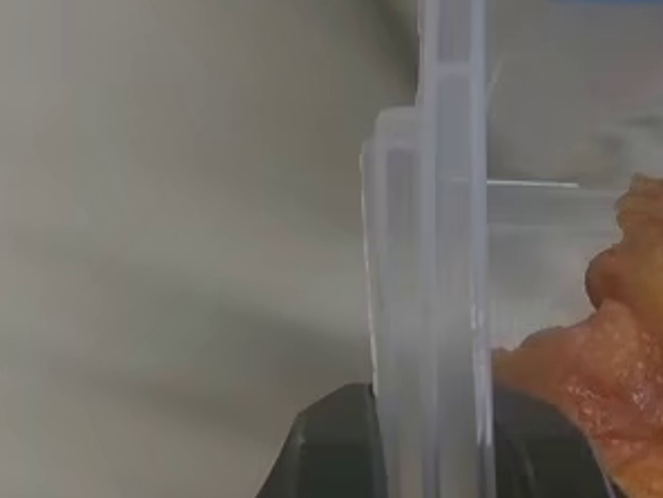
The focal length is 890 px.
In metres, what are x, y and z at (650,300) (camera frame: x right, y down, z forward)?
(0.040, 0.006, 0.108)

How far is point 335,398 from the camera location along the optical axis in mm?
86

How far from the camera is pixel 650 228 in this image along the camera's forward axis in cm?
11.6

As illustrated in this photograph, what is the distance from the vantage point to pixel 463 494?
7.8cm

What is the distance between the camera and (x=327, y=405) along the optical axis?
3.33 inches

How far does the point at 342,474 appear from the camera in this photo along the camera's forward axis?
0.238 feet

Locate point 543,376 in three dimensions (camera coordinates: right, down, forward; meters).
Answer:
(0.025, 0.015, 0.103)

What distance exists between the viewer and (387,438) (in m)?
0.082

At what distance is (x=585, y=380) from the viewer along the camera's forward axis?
0.333ft

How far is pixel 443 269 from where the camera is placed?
0.293 ft

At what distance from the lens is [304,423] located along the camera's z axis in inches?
3.19

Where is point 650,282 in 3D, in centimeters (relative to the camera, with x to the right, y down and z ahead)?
(4.0, 0.4, 10.9)
